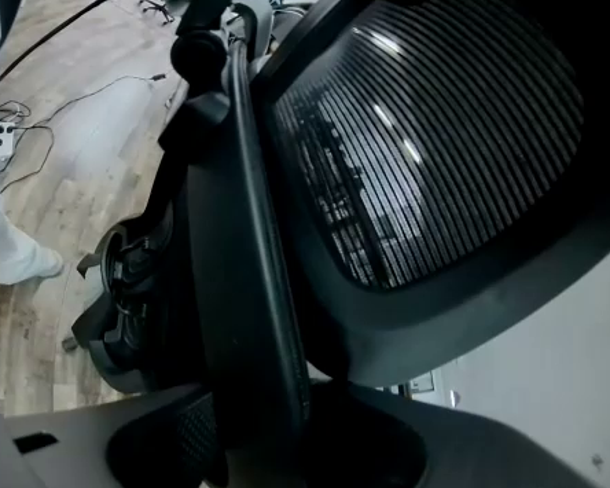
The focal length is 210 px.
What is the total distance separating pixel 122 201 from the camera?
0.869m

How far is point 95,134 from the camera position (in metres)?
0.790

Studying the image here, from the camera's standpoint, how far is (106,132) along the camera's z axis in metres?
0.862

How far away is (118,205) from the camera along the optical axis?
83.9cm

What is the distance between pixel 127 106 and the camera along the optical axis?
1050mm
